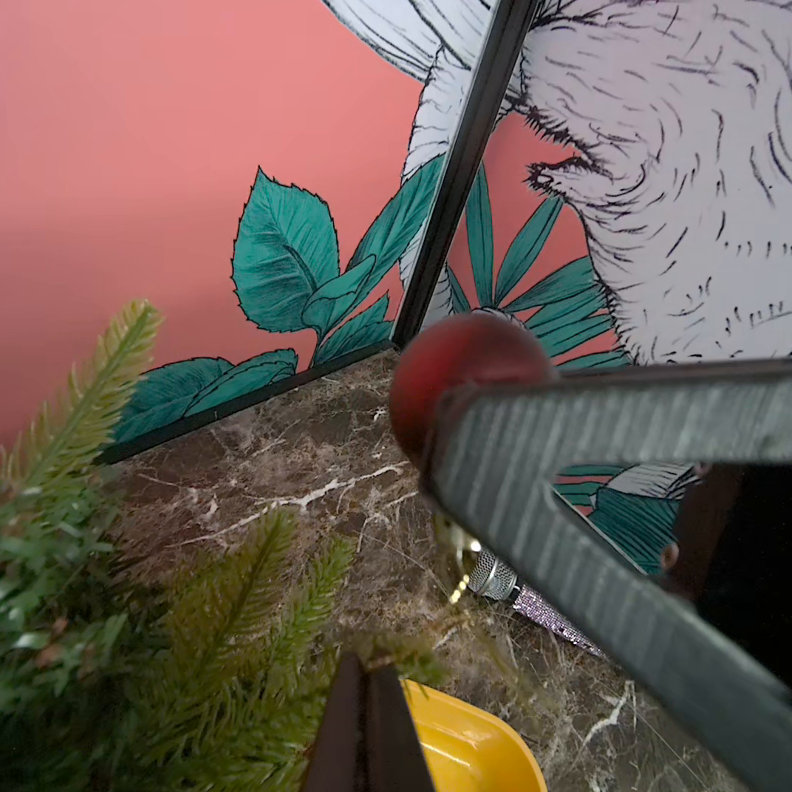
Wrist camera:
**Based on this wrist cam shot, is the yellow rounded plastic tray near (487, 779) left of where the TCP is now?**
no

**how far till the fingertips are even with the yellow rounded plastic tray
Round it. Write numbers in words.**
sixteen centimetres

